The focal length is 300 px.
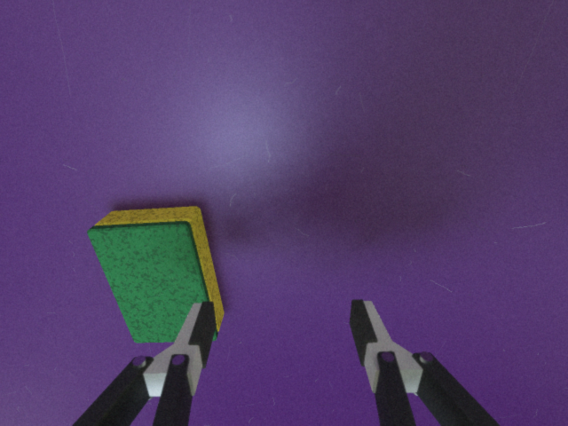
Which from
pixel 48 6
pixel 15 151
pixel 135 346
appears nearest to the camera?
pixel 48 6

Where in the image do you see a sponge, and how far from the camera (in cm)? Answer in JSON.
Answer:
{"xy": [157, 268], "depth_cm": 17.8}

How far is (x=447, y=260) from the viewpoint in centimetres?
19.7

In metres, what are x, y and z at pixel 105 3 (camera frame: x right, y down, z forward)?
(-0.084, -0.098, 0.142)

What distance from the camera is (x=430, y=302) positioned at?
0.700 ft

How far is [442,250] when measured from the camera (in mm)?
194

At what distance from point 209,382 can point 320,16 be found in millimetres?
282

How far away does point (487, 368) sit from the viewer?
0.790 ft

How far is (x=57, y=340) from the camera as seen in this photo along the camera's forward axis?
0.816ft

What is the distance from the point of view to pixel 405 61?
5.79 inches

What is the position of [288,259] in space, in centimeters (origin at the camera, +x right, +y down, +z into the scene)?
(0.3, 3.1, 20.2)

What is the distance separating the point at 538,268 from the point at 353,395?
174 millimetres

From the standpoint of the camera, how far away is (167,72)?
154 mm

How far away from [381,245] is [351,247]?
19 millimetres

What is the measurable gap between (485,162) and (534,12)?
0.070m

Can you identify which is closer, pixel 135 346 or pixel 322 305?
pixel 322 305

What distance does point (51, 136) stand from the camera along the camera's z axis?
17.2 cm

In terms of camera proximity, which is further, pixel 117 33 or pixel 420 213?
pixel 420 213
